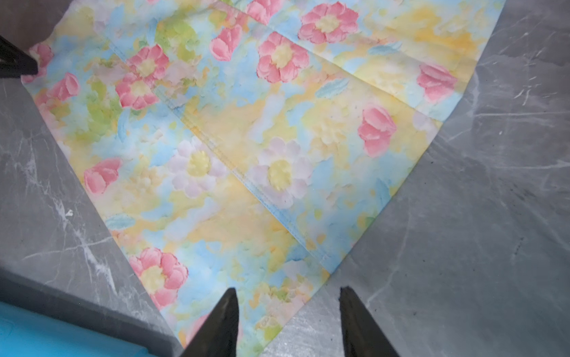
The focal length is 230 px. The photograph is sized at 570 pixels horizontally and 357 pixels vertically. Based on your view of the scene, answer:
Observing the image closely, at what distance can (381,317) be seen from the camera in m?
0.164

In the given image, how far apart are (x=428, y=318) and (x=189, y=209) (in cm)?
19.5

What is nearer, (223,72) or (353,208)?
(353,208)

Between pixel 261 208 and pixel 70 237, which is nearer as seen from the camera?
pixel 261 208

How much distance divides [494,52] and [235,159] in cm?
22.7

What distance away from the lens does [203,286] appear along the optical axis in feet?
0.617

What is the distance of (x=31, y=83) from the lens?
0.250m

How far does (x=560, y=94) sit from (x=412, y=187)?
0.127 metres

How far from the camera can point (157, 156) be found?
0.211 metres

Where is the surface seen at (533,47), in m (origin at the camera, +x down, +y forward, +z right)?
(-0.097, 0.173, 0.196)

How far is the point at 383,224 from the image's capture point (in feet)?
0.566

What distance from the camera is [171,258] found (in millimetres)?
195

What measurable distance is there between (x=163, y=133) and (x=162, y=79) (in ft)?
0.175

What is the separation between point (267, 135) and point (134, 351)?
0.179m

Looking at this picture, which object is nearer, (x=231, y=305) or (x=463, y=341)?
(x=231, y=305)

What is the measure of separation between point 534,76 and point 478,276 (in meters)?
0.150

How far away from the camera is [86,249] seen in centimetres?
20.9

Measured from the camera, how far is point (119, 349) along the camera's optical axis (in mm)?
172

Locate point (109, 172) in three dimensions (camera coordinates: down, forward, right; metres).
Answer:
(-0.006, 0.217, -0.164)

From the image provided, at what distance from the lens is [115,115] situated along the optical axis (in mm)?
225

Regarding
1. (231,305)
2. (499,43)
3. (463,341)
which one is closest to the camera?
(231,305)

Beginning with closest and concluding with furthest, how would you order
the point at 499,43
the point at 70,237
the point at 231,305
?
1. the point at 231,305
2. the point at 499,43
3. the point at 70,237

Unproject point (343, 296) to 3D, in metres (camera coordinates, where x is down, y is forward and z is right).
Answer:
(0.043, 0.091, 0.023)
